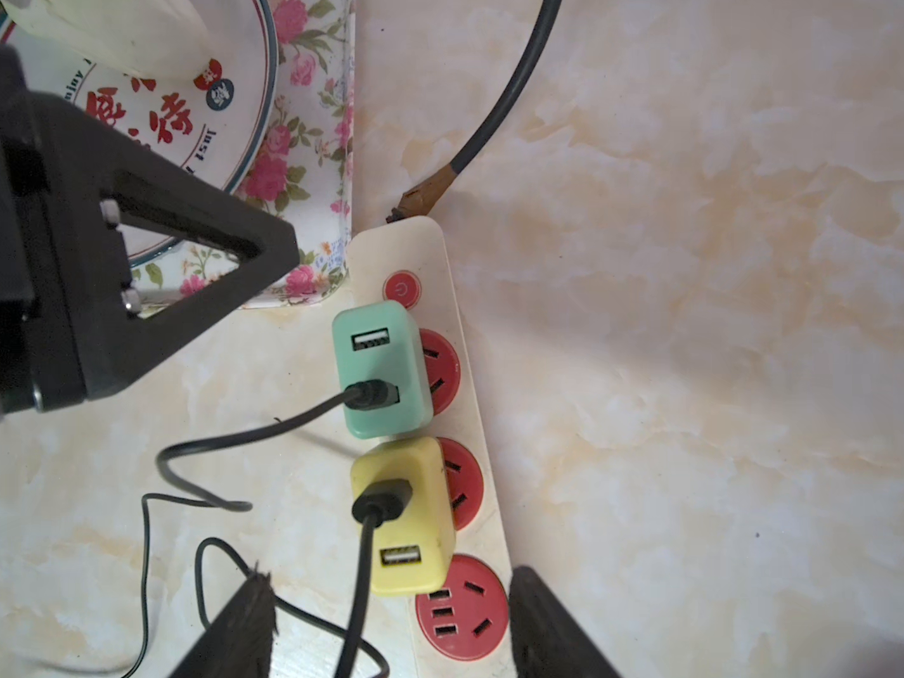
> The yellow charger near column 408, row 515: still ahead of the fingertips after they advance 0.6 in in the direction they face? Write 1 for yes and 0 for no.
1
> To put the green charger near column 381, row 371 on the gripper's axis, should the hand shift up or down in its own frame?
up
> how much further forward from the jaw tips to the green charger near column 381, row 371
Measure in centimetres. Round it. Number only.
6
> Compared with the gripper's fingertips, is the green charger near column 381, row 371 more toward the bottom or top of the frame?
top
